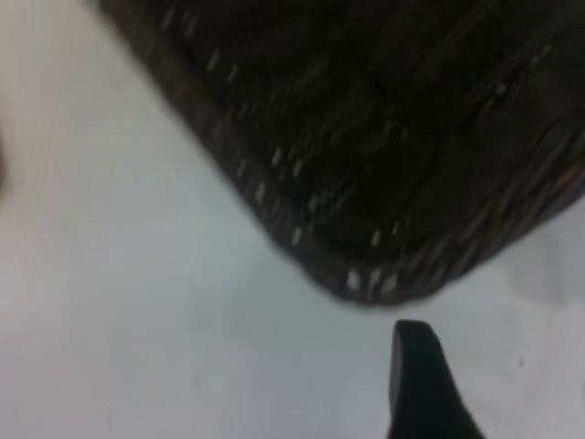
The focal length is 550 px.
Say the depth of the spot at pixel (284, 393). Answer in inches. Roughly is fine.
Roughly 13 in.
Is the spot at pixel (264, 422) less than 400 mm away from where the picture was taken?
yes
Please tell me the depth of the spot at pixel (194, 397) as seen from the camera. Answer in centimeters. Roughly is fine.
Roughly 35 cm from the viewpoint.
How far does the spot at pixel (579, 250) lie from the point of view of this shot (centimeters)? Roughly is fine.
Roughly 24 cm from the viewpoint.
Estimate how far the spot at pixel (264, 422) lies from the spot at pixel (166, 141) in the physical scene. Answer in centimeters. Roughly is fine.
The distance is about 17 cm.
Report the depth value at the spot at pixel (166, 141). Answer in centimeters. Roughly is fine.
Looks like 32 cm.
